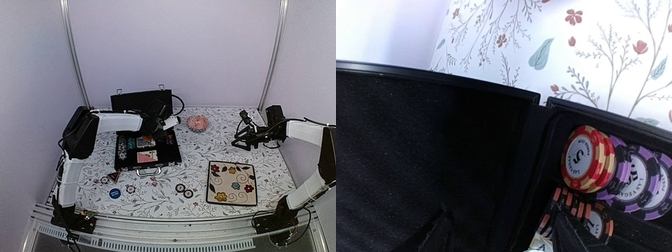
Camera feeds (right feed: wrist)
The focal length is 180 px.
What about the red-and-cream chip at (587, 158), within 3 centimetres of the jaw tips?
Nope
